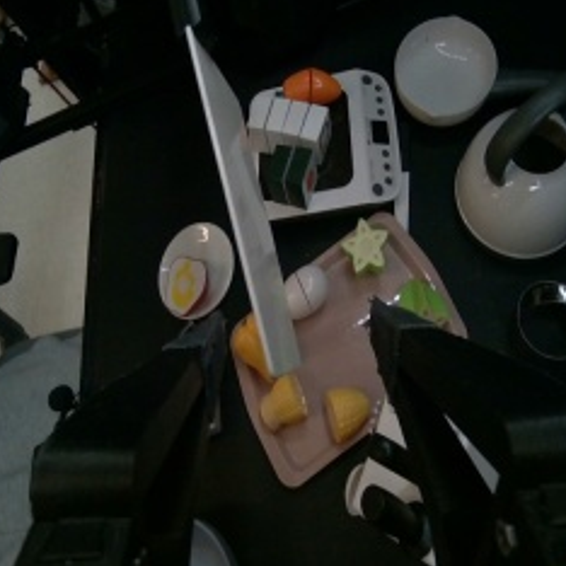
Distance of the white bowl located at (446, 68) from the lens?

0.465 metres.

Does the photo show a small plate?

Yep.

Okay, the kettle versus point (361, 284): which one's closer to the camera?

The kettle.

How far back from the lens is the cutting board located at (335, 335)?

0.408 metres.

